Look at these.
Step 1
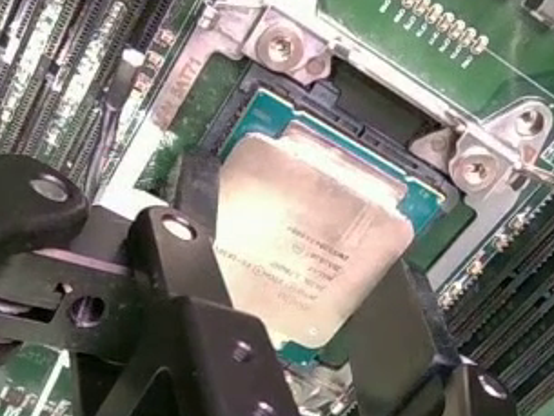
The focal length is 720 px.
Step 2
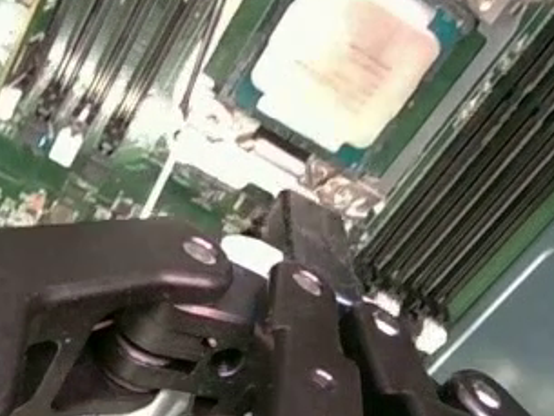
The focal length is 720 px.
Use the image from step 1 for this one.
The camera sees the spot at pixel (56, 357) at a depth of 17.6 cm.
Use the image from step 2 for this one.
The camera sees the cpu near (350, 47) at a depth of 20.9 cm.
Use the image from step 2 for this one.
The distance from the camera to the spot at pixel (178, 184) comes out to 23.6 cm.
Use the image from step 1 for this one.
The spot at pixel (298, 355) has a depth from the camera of 16.7 cm.
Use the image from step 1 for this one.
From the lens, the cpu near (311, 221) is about 14.8 cm away.
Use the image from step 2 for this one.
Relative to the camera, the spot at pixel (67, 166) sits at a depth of 21.2 cm.
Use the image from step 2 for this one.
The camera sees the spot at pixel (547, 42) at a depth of 21.7 cm.
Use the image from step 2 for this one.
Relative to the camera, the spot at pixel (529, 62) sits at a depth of 22.0 cm.
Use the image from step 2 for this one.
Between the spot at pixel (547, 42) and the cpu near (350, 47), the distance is 5.8 cm.
